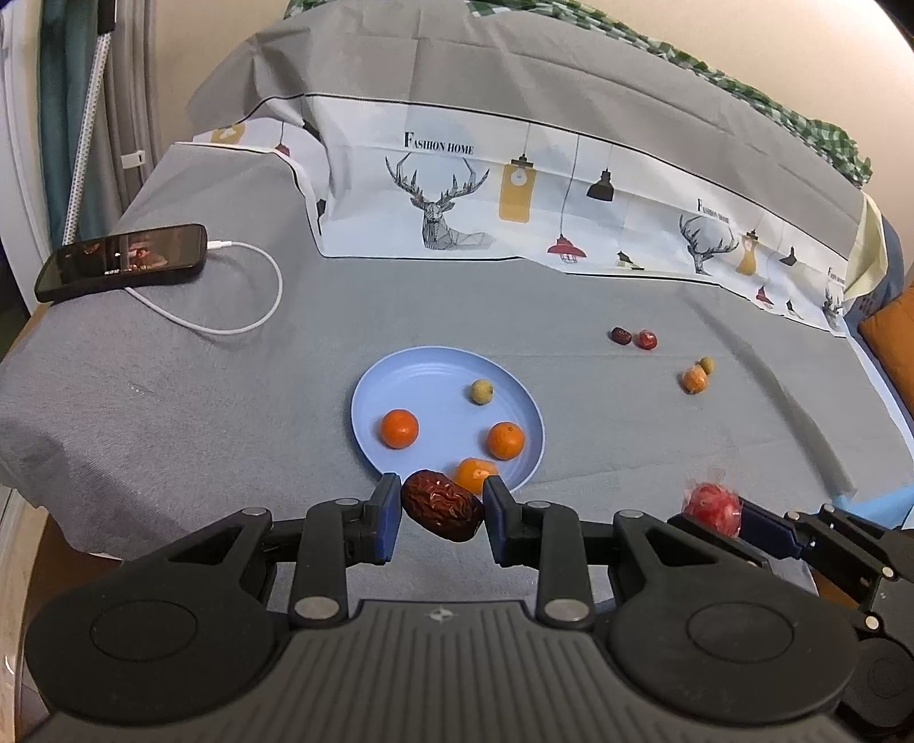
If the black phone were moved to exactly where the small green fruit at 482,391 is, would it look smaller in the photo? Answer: Yes
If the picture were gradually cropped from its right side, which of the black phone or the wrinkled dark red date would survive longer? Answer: The black phone
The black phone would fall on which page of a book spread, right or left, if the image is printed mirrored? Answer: Right
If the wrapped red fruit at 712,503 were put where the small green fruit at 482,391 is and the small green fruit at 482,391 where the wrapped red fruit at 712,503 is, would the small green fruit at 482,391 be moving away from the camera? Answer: No
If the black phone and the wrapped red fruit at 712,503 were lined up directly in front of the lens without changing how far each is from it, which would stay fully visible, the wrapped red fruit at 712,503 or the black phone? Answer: The wrapped red fruit
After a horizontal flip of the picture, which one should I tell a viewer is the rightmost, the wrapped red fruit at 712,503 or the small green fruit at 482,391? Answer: The small green fruit
